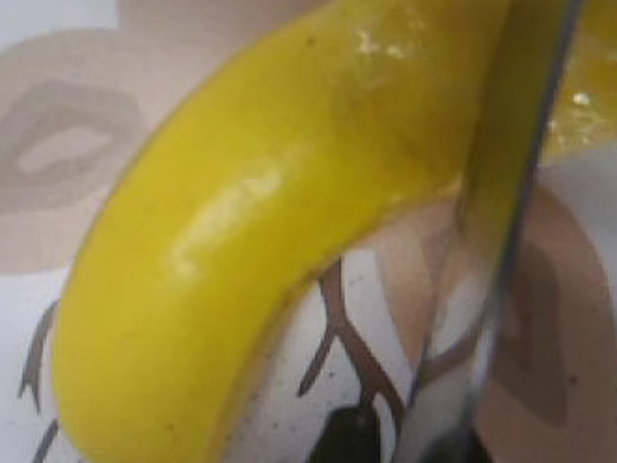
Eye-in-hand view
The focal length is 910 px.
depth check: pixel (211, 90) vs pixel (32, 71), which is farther Pixel (32, 71)
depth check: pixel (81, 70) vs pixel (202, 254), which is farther Pixel (81, 70)
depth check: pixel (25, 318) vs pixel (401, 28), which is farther Pixel (25, 318)
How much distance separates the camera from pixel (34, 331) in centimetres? 16.6cm
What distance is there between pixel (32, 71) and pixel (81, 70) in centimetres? 0.8cm
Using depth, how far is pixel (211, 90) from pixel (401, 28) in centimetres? 2.8cm
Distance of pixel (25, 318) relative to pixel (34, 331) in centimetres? 0.3cm
